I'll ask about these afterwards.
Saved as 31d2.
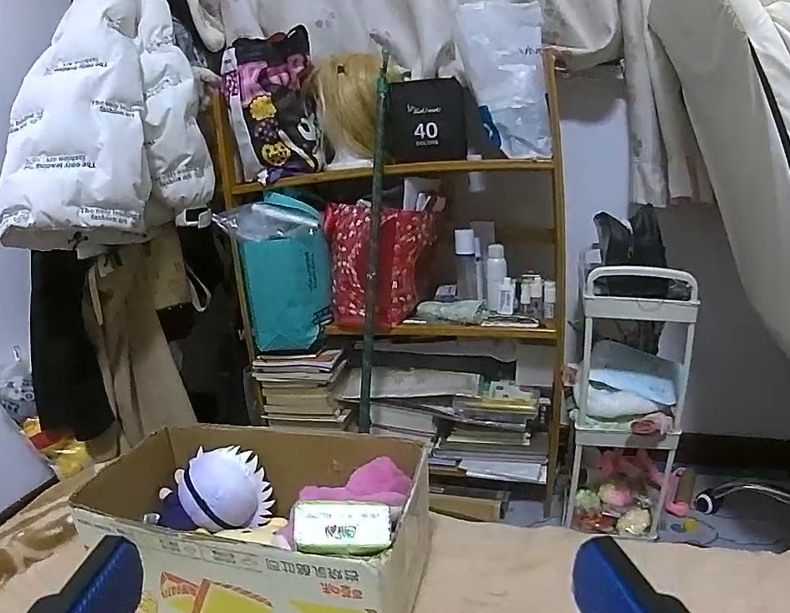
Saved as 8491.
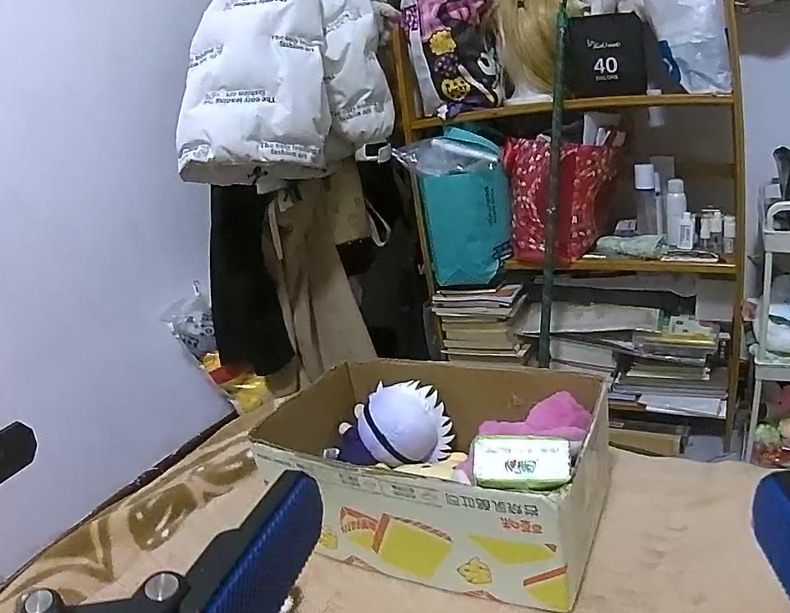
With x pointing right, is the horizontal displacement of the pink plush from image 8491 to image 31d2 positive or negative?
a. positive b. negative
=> b
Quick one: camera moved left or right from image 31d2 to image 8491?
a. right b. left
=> b
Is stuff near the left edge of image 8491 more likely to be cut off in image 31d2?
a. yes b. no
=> a
